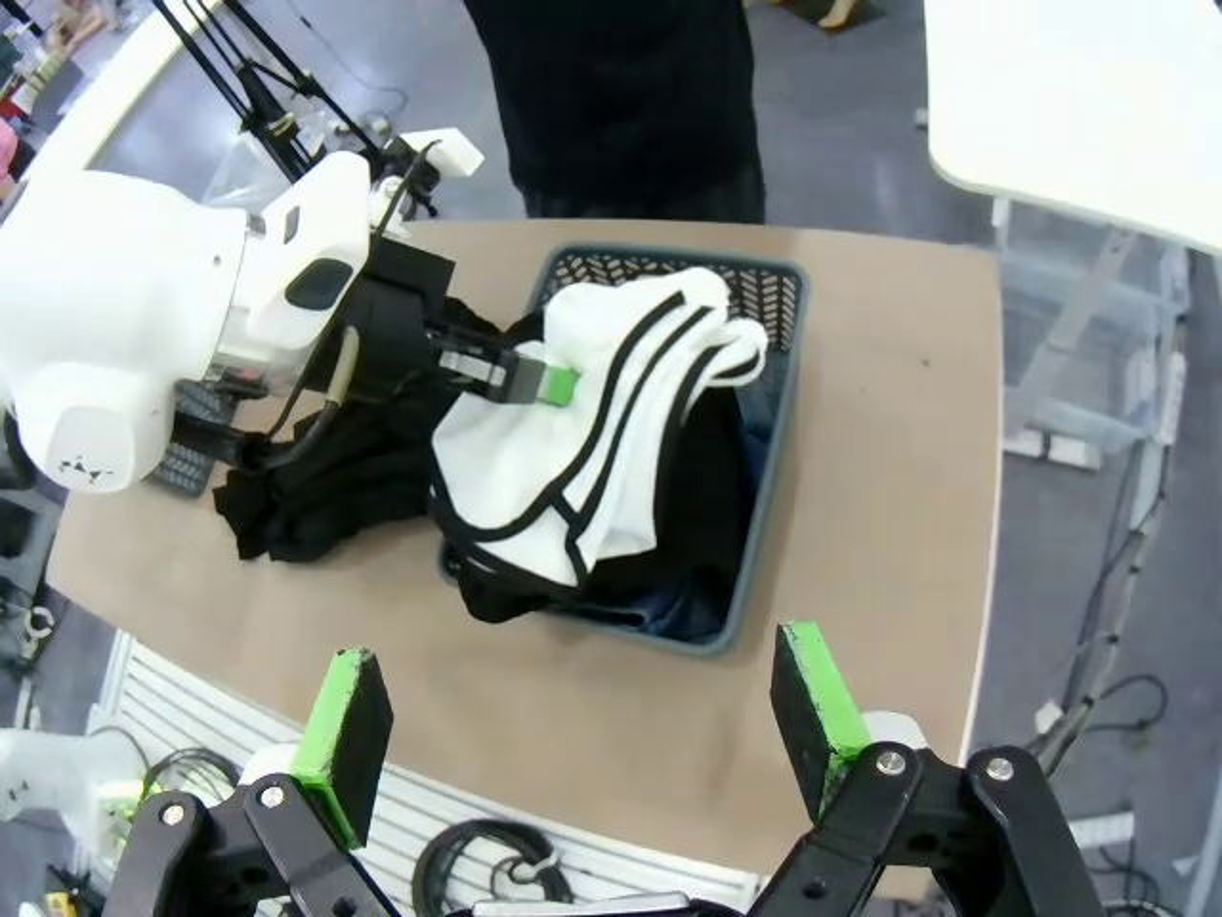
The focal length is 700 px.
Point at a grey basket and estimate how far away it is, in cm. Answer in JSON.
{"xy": [766, 287], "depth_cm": 54.0}
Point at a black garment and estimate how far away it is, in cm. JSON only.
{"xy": [621, 94], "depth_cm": 70.3}
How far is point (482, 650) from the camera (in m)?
0.598
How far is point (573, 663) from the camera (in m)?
0.574
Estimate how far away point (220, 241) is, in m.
0.263
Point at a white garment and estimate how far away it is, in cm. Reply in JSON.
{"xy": [652, 342], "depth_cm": 42.1}
